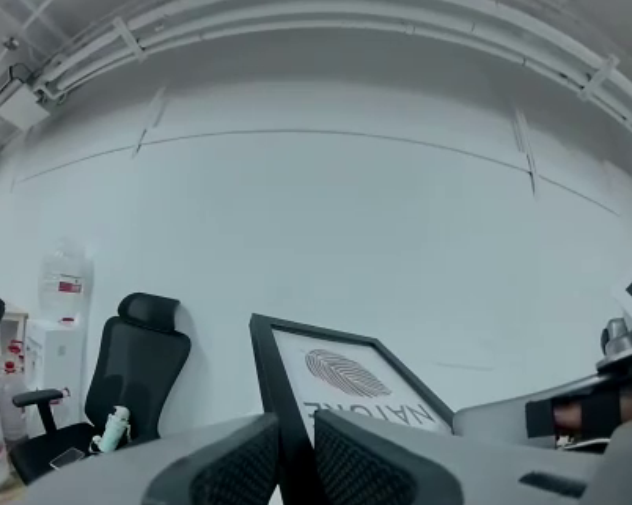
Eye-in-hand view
Question: Would you say point (294, 167) lies more than 20in from where the camera is?
[A] No
[B] Yes
Answer: [B] Yes

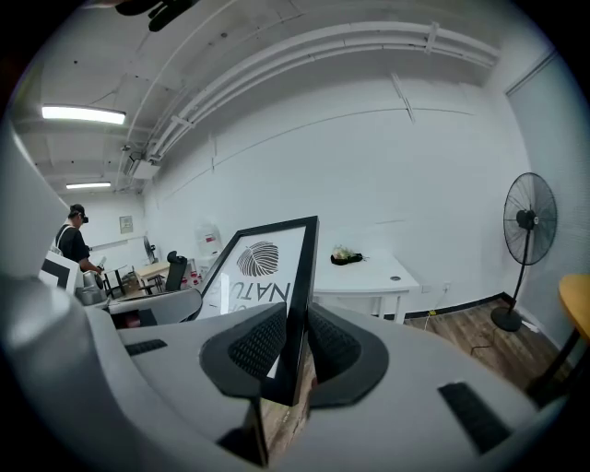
Question: Would you say point (180, 157) lies more than 180in from where the camera is?
[A] No
[B] Yes
Answer: [A] No

